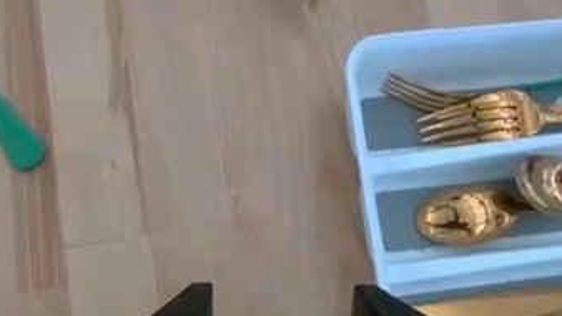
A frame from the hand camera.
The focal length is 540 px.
Q: distance camera the surface at 122,212
In centimeters, please. Just the number.
A: 29.0
Q: Estimate the distance between the camera and the surface at 559,122. In centimeters, please. Just the number.
A: 32.3
Q: Give me the depth of the surface at 280,20. In centimeters, please. Just the number.
A: 33.5
